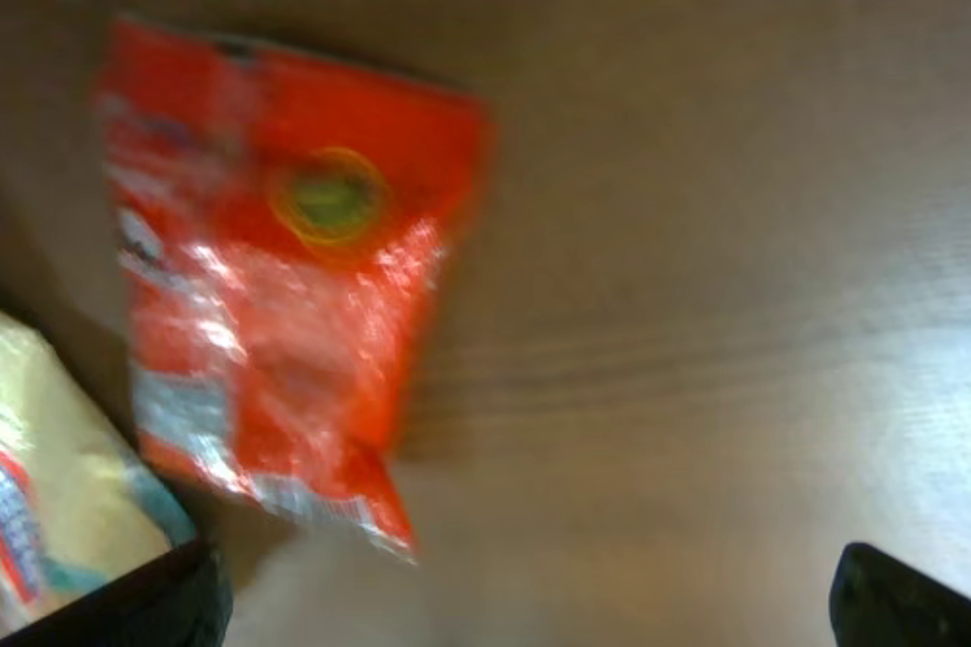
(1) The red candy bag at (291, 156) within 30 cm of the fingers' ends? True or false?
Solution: true
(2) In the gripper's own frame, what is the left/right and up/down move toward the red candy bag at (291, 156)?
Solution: left by 6.4 cm; up by 4.8 cm
